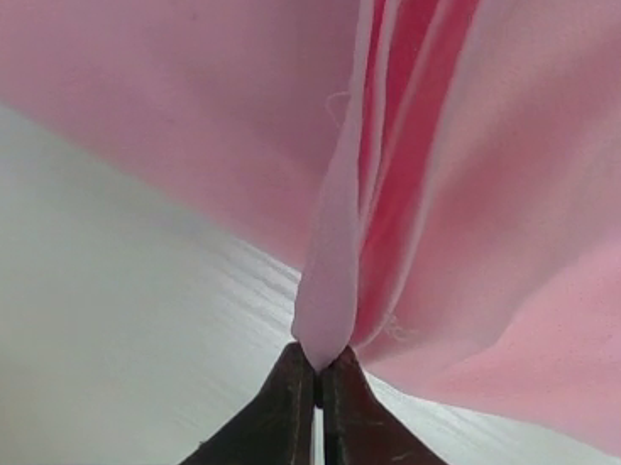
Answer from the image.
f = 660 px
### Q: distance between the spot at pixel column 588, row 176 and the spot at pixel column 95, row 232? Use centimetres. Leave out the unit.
14.7

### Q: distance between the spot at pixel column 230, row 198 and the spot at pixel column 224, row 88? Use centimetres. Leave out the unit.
3.3

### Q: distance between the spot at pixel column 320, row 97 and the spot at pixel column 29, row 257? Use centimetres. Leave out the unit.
11.0

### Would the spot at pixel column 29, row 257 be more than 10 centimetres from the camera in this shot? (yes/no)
yes

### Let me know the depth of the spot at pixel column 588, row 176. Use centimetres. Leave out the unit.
17.7

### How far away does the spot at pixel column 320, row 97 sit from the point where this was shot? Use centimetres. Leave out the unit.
18.7

